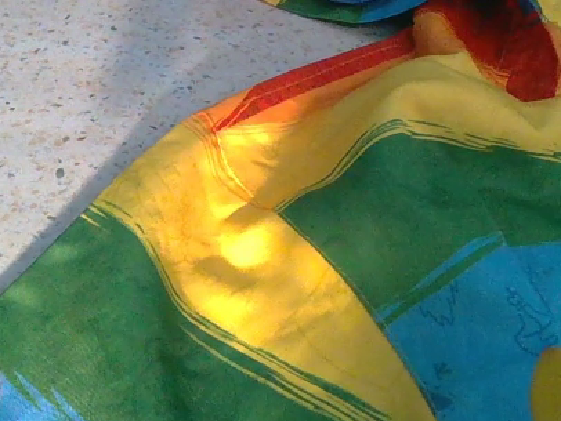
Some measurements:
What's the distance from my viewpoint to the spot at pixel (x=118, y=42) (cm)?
The camera is 27.2 cm from the spot at pixel (x=118, y=42).
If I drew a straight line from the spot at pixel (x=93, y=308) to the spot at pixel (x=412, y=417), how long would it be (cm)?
The distance is about 10.1 cm.
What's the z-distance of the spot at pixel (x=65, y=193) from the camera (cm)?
20.6 cm.
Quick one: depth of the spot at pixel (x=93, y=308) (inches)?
The camera is 6.5 in from the spot at pixel (x=93, y=308).
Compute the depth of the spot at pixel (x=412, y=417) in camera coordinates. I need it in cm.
I'd estimate 16.3 cm.
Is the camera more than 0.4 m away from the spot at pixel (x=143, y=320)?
No
